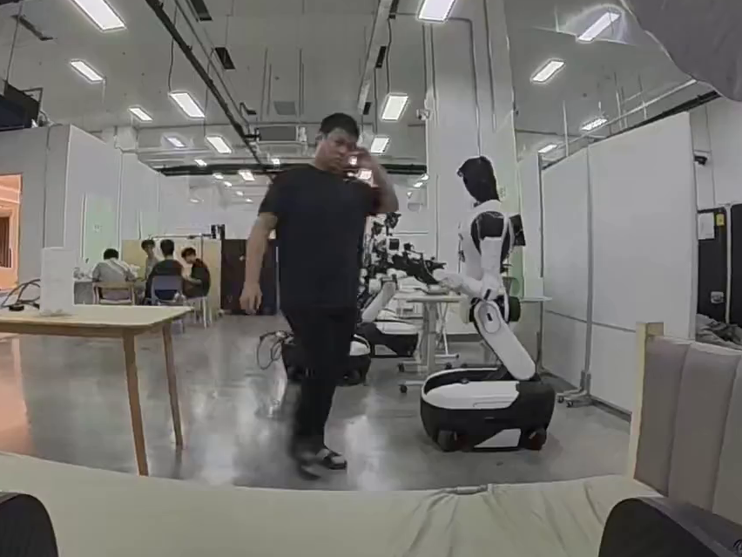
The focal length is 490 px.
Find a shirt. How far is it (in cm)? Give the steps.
Position in the image: (320, 209)
Edges: (297, 307), (326, 171)
Size in pixels = sqrt((326 - 297)^2 + (307 - 171)^2) = 139 px
Actual size: about 65.3 cm
Distance from the camera = focal length * actual size / size in pixels = 490 * 65.3 / 139 = 230.2 cm
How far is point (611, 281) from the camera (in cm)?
286.7
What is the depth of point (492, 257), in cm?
237.2
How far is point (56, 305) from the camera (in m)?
2.01
